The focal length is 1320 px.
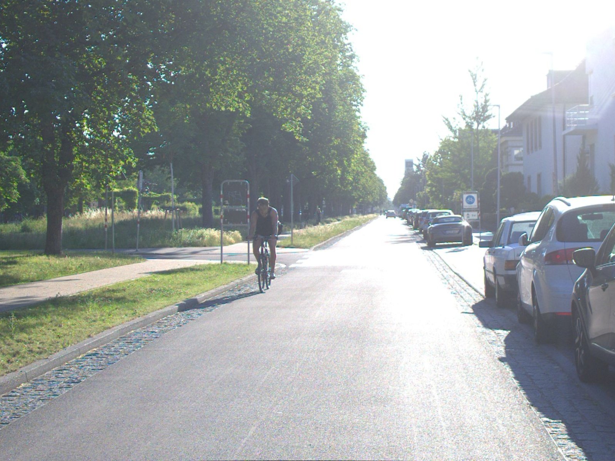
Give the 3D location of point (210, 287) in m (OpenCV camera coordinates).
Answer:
(-1.81, 1.04, 24.38)

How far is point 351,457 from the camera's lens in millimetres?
7854

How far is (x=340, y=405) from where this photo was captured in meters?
9.96

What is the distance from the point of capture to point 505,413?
9.68 m

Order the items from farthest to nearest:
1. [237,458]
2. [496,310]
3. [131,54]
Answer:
1. [131,54]
2. [496,310]
3. [237,458]

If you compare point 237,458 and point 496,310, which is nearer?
point 237,458

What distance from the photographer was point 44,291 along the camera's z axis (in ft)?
70.6

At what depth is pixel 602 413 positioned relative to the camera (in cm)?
977

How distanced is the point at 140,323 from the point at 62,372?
4.25m

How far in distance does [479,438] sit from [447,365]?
3637 mm

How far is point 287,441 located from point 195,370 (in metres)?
3.80

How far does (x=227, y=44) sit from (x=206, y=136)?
3294cm

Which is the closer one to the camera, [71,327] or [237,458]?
[237,458]

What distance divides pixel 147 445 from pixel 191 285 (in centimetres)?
1645

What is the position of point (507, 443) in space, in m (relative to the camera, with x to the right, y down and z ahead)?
(1.27, 1.35, 8.40)

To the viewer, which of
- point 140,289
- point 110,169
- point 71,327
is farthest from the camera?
point 110,169

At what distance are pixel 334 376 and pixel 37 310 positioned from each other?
24.1 feet

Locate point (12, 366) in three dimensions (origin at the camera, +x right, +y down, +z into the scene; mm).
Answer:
(-2712, 1245, 12087)

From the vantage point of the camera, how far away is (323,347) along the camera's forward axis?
1367 cm

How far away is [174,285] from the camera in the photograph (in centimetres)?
2375

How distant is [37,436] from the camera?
877 cm

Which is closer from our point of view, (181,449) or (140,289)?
(181,449)

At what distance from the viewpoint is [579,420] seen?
31.0ft
